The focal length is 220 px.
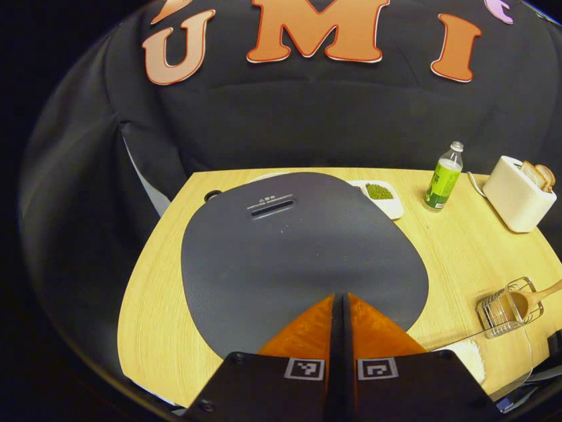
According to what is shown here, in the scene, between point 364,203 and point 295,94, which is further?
point 295,94

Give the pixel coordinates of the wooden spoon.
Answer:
[551,291]

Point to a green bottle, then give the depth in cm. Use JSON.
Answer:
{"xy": [442, 179], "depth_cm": 37.4}

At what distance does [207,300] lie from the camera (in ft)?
0.518

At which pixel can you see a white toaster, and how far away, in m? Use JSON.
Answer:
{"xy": [519, 193], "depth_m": 0.282}

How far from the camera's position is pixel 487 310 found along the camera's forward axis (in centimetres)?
18.6

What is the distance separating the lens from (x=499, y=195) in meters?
0.364

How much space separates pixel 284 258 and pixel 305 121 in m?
0.533

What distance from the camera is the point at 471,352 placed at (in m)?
0.164

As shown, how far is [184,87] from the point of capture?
55.0cm

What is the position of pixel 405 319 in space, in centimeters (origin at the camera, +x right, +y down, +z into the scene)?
(8.7, 9.5, 12.2)

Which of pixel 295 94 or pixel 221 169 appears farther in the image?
pixel 221 169

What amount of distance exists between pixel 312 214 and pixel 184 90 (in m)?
0.691

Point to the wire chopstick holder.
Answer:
[501, 308]

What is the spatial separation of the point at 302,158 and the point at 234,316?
61.8cm

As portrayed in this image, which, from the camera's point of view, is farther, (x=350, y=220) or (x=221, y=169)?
(x=221, y=169)

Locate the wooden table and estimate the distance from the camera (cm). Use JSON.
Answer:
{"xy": [464, 254], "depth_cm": 32.3}

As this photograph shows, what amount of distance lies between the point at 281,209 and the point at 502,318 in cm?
38.1

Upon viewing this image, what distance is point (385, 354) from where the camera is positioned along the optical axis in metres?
0.067

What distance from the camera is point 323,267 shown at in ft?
0.541

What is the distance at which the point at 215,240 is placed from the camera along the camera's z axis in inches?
7.76

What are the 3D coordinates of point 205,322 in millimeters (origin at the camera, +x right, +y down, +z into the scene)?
(-66, 97, 144)
